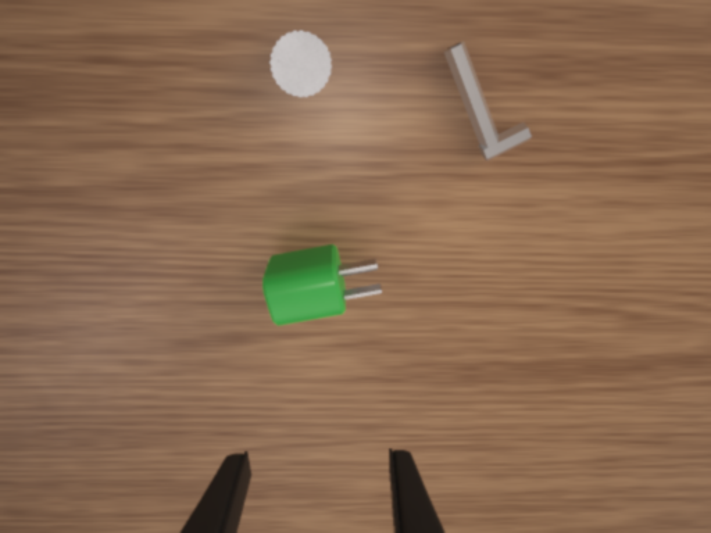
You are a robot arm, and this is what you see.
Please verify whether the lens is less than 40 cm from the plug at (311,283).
Yes
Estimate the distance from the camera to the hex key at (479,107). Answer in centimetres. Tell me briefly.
Close to 18.5 cm.
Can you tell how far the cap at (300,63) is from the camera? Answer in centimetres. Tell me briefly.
Depth: 16.6 cm.
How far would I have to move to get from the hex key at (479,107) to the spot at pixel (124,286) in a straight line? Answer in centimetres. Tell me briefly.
Approximately 18.6 cm.
